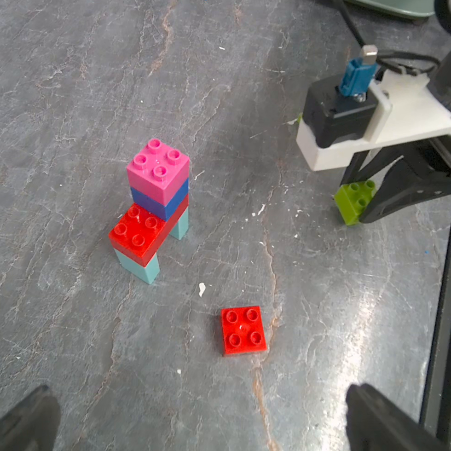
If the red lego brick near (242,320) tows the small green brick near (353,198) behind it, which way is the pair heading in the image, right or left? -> Left.
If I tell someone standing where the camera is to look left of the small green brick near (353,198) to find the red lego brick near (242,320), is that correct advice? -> Yes.
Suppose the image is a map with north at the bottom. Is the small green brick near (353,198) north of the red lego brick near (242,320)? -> No.
